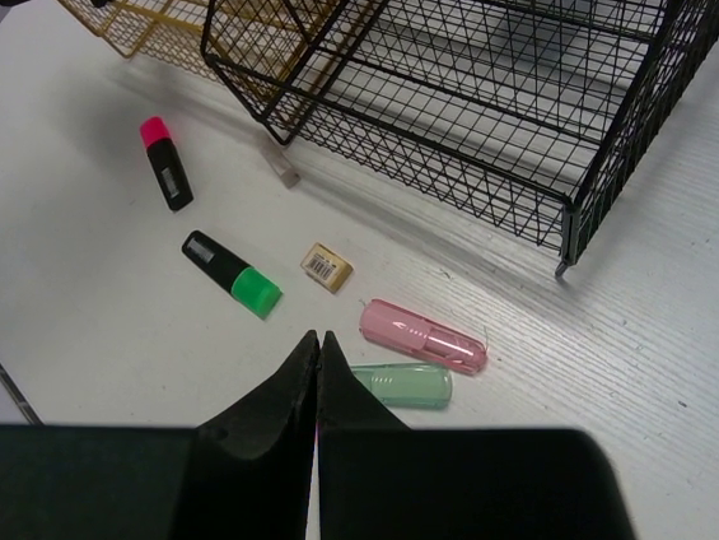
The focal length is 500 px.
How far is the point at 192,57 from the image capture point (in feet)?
1.661

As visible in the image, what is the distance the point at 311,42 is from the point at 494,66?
0.474 ft

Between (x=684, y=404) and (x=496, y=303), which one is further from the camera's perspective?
(x=496, y=303)

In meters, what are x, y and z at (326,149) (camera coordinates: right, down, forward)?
(-0.027, -0.098, 0.410)

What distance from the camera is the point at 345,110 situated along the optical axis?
26.8 centimetres

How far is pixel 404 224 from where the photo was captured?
1.189 feet

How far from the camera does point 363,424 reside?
7.9 cm

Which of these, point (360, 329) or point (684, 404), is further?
point (360, 329)

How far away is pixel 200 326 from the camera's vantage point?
396mm

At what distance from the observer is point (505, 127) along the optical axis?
0.358 m

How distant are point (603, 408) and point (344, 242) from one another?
20.2cm

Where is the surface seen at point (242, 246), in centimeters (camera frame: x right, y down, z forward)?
(-9.6, -1.9, 40.8)

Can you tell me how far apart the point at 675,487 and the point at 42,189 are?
61.2 cm

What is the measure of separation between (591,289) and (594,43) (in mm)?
177

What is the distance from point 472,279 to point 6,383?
0.442 m

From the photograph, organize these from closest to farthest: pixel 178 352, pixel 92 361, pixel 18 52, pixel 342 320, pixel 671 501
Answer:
1. pixel 671 501
2. pixel 342 320
3. pixel 178 352
4. pixel 92 361
5. pixel 18 52

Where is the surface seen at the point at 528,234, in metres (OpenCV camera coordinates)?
(0.109, -0.022, 0.326)

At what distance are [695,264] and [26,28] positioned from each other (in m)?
0.806

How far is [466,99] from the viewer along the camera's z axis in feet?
1.228

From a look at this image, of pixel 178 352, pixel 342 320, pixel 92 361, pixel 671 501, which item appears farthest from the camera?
pixel 92 361

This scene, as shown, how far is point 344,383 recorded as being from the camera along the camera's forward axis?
10.1cm

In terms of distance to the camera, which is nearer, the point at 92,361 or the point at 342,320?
the point at 342,320

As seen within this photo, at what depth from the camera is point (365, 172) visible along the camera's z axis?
39.0 centimetres
